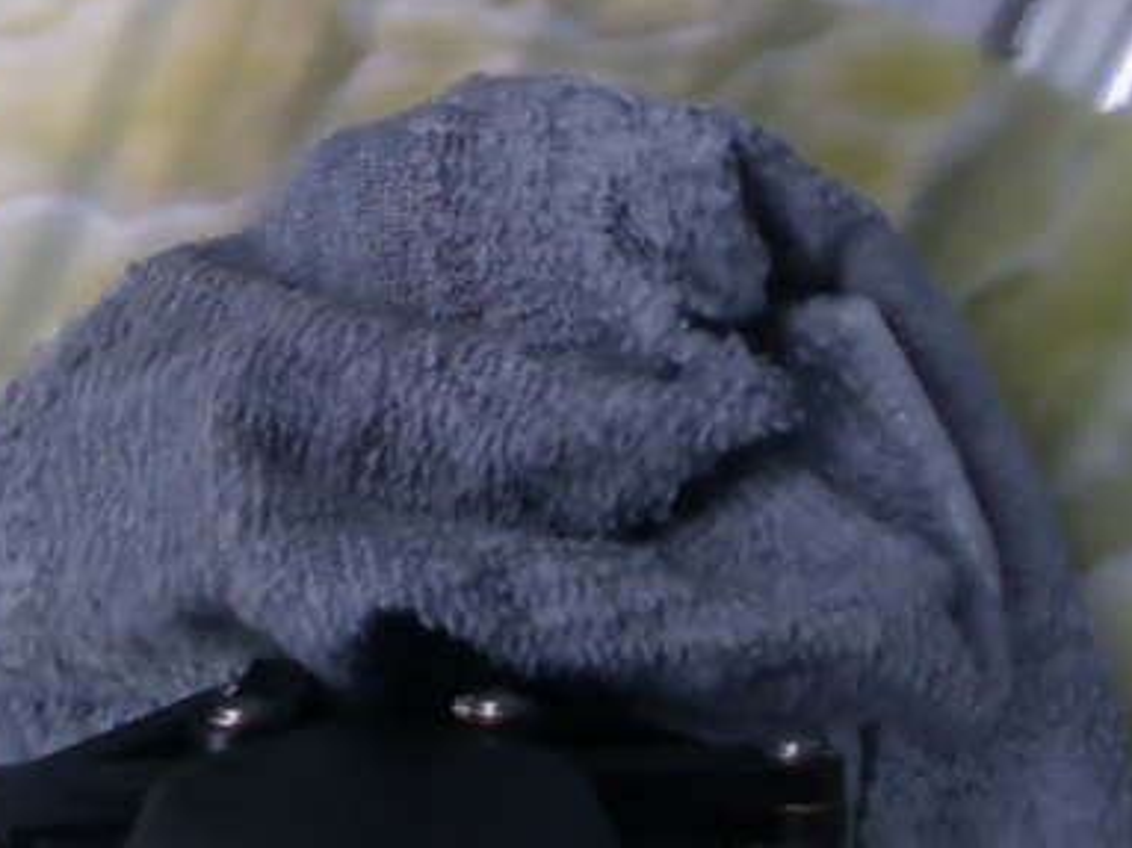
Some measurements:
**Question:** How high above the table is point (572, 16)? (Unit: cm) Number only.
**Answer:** 0.0

